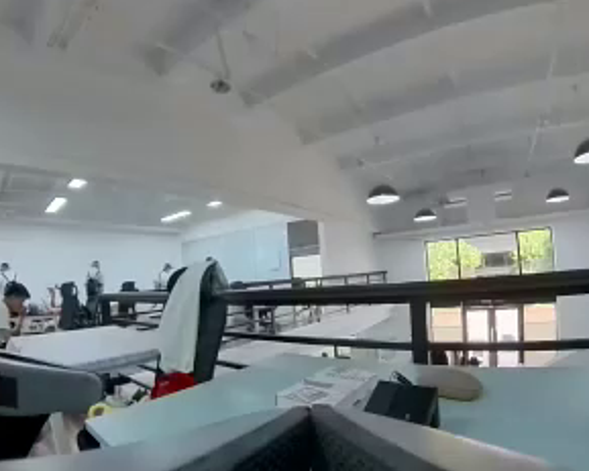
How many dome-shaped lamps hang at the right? Four
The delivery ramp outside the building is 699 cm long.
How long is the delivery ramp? 699 cm
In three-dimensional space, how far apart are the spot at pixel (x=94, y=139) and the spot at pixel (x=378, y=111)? 4.07 m
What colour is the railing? The railing is black.
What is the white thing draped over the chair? A cloth or garment
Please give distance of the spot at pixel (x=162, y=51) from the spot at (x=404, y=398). 4.06 m
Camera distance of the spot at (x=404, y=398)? 0.50 m
